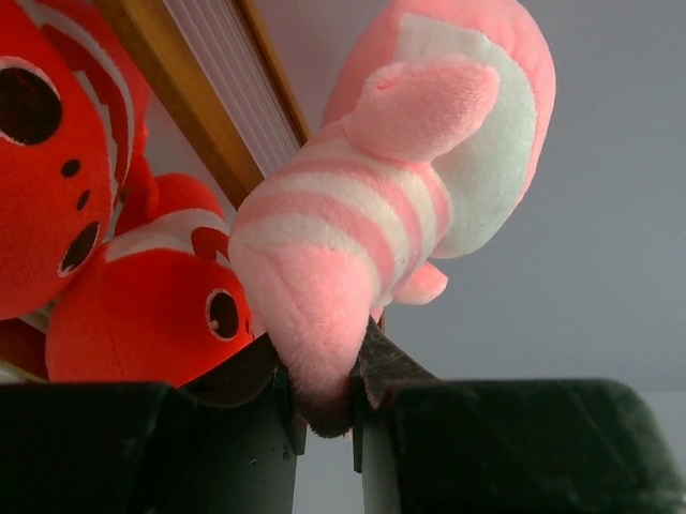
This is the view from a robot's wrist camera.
How far away does the surface at 411,84 sit from the point where this was shot (cm)?
10.8

checking depth order, the surface at 324,310 or the surface at 613,320 nearer the camera?
surface at 324,310

Straight-line distance, the surface at 571,138 to the surface at 411,84 (cm)?
23.4

Estimate the real-world distance between the surface at 6,232 and the surface at 24,296. Give it in cm.
3.0

